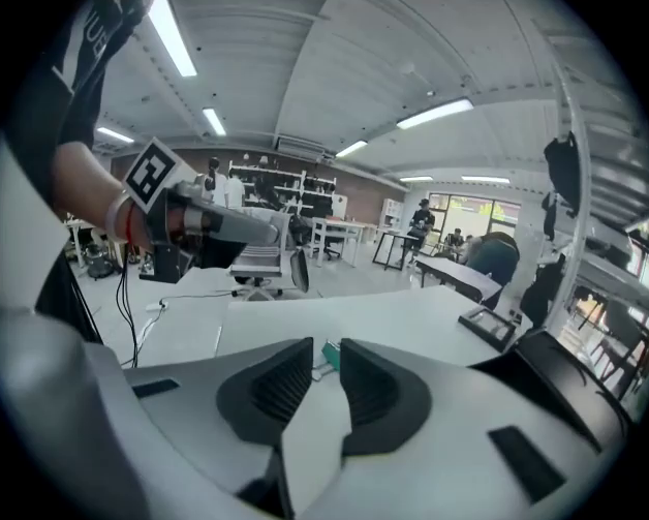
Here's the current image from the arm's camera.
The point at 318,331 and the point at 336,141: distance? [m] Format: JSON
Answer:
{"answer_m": 4.62}
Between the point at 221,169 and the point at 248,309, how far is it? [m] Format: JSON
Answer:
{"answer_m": 5.31}
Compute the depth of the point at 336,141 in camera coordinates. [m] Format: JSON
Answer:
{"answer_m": 3.50}
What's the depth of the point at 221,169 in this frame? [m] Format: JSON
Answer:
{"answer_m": 3.71}
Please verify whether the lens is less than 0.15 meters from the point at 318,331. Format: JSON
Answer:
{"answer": false}
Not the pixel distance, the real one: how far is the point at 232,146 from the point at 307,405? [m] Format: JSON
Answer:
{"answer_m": 5.57}
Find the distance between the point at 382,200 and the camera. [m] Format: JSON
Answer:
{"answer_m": 5.12}
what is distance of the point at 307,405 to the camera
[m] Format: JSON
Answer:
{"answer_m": 0.11}
